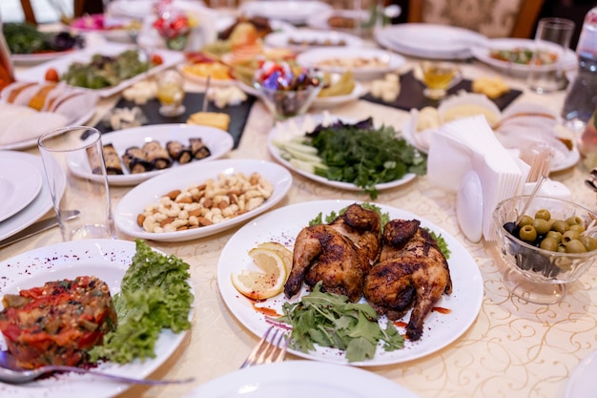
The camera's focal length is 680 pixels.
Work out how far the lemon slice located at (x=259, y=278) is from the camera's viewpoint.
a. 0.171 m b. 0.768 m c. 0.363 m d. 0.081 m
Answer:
b.
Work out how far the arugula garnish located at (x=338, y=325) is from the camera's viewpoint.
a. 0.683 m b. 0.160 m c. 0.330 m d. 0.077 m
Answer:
a.
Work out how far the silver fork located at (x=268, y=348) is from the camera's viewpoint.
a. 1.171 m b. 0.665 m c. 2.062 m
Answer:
b.
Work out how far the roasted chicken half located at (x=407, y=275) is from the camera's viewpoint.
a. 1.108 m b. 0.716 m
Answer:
b.
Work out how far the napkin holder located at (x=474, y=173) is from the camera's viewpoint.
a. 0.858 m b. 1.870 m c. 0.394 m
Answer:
a.
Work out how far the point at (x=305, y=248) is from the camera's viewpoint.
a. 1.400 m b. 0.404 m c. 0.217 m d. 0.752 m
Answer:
d.
